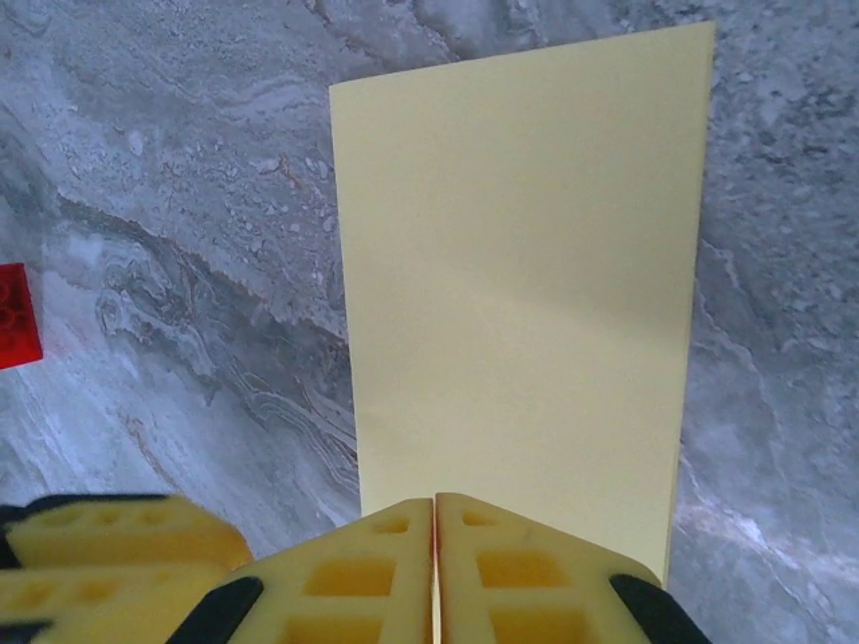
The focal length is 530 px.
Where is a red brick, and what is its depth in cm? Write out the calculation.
Location: (15, 315)
Endpoints: (21, 263), (21, 365)
Size in the image = 365 − 263 = 102 px
Physical size ≈ 6.4 cm
Distance from the camera = focal length × physical size / size in the image = 530 × 6.4 / 102 = 33.3 cm
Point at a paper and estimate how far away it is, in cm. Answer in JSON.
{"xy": [524, 269], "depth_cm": 13.3}
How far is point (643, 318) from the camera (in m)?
0.119
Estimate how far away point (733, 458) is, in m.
0.115
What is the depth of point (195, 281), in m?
0.218
